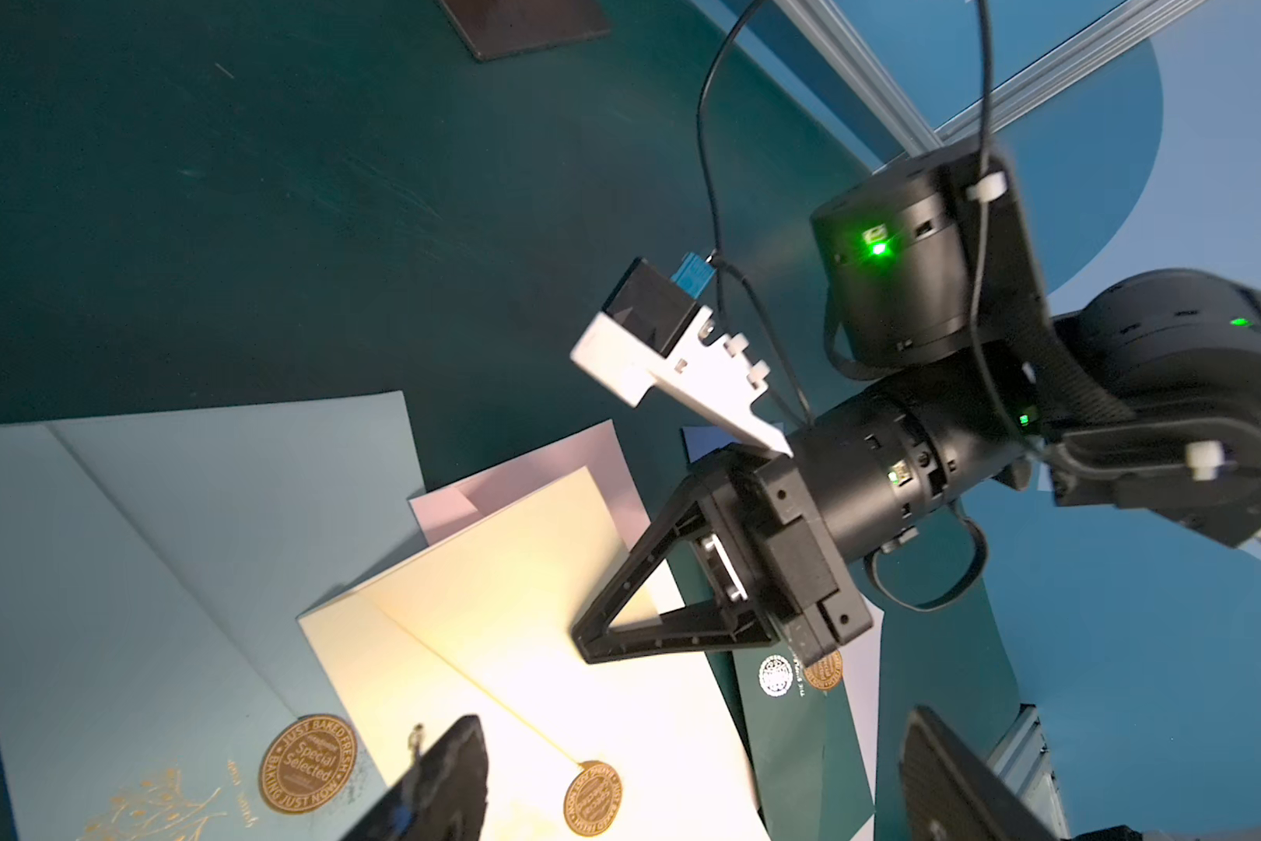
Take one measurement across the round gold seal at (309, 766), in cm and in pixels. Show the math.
True span ≈ 2.5 cm
Opposite edges: (279, 736), (337, 793)
Span in pixels = √((337 − 279)² + (793 − 736)²) = 81 px
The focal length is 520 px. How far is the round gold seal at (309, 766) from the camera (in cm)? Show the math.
Depth = focal length × true span ÷ span in pixels = 520 × 2.5 ÷ 81 = 16.0 cm
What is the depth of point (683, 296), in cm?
19.5
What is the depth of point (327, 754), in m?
0.17
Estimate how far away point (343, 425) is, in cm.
19.2
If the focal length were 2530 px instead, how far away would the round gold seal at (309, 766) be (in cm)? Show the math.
Depth = focal length × true span ÷ span in pixels = 2530 × 2.5 ÷ 81 = 78.1 cm
